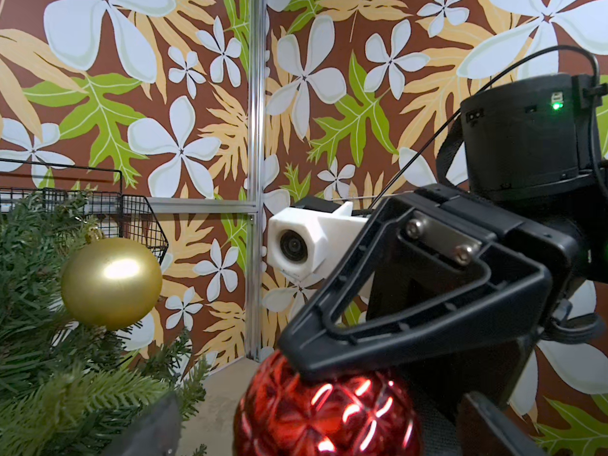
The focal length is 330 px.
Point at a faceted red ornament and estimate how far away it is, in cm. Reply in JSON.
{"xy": [325, 439], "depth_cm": 8.0}
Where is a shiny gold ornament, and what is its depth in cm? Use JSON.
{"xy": [110, 284], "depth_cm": 20.3}
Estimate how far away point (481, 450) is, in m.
0.085
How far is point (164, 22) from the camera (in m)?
0.674
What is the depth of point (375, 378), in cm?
9.0
